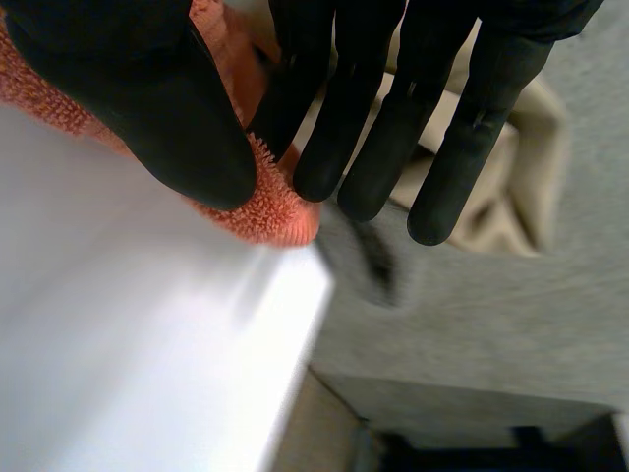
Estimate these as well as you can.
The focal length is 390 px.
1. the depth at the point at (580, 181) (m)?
0.655 m.
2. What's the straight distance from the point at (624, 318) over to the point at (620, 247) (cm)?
19.2 cm.
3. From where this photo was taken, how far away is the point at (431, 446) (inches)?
54.3 in.
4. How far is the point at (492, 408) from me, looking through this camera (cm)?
112.2 cm.
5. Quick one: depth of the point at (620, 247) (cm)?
70.3 cm.
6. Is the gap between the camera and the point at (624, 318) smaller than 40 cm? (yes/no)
No.
